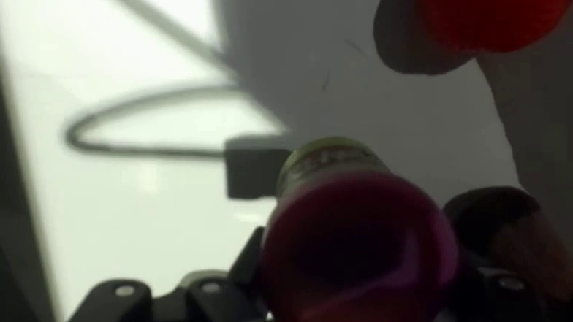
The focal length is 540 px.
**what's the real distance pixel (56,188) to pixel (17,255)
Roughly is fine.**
Somewhere around 46 mm.

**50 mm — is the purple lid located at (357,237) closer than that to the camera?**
no

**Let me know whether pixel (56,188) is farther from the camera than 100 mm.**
yes

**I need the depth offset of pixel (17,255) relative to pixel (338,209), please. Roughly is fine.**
Pixel (17,255) sits 120 mm further back.

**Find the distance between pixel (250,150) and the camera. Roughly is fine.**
229 mm.

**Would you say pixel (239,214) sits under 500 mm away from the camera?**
yes

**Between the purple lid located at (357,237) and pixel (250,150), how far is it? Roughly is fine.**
About 104 mm apart.

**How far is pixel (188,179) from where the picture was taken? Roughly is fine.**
It's roughly 236 mm from the lens.

